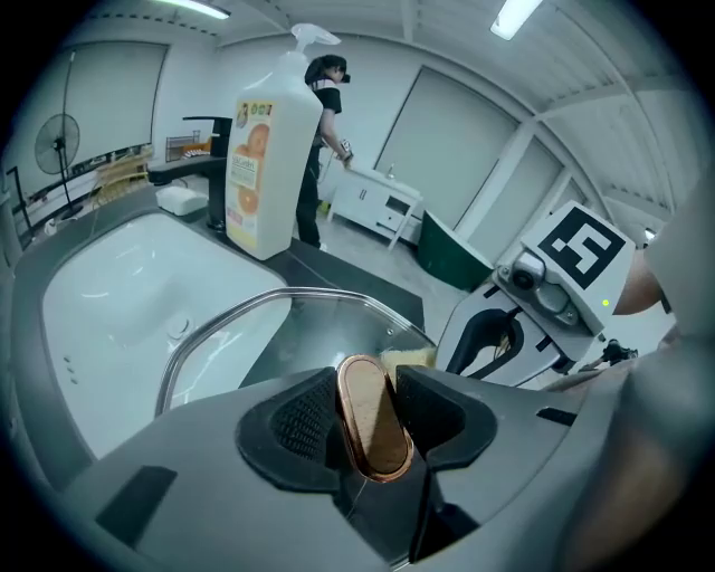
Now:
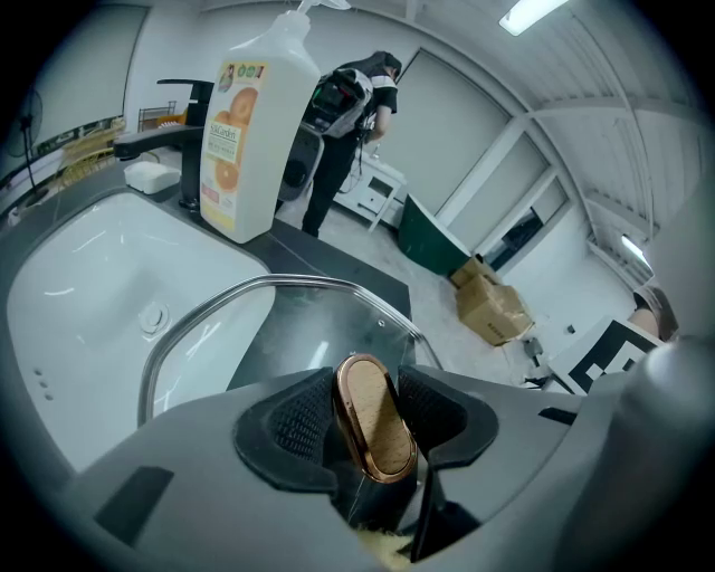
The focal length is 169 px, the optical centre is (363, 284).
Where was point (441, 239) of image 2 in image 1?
[462, 253]
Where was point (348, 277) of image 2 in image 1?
[360, 290]
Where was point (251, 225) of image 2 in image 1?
[272, 243]
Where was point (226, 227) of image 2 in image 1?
[249, 245]
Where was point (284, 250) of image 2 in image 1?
[301, 266]
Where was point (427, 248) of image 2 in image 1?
[447, 263]
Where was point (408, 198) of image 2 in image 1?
[425, 214]
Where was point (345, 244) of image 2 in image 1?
[365, 262]
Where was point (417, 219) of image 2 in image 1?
[435, 234]
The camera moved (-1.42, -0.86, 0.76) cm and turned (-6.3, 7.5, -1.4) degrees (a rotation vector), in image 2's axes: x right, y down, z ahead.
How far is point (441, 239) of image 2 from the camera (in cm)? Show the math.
Same point in image 1: (462, 253)
Lens distortion: too large to triangulate
Depth by eye ≈ 207.3 cm
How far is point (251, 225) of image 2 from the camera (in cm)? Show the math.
Same point in image 1: (272, 243)
Lens distortion: too large to triangulate
Depth by eye ≈ 19.0 cm
